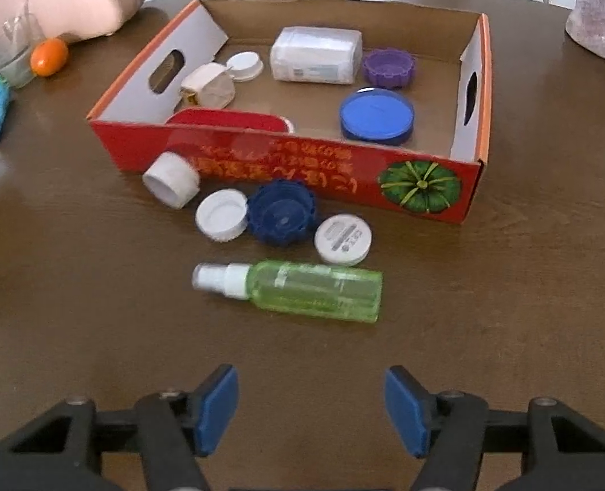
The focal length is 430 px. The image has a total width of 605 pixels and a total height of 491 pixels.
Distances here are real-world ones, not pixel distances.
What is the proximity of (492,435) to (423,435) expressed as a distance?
0.02 meters

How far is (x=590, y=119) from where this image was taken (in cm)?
36.2

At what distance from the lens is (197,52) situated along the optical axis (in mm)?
446

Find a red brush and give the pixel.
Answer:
(230, 122)

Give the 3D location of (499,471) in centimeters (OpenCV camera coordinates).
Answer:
(11.7, 13.3, 20.8)

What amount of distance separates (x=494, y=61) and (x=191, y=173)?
357mm

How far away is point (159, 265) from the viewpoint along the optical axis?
0.33 m

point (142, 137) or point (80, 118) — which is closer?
point (142, 137)

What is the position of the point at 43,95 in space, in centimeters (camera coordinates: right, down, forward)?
(-38.7, -23.0, 52.5)

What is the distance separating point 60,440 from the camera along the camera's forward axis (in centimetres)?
7.2

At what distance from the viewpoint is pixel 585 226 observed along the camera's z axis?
29.7 cm

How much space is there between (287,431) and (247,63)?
14.56 inches

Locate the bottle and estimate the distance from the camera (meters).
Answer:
(299, 290), 0.273 meters

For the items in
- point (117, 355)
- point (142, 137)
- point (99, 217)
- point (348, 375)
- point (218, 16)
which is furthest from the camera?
point (218, 16)

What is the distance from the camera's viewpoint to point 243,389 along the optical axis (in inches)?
10.52

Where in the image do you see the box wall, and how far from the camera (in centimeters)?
(287, 163), 31.4 centimeters

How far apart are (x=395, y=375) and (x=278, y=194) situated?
0.740 feet

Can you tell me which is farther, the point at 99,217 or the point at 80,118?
the point at 80,118

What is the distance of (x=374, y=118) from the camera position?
1.188 feet

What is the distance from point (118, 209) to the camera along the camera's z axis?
369mm
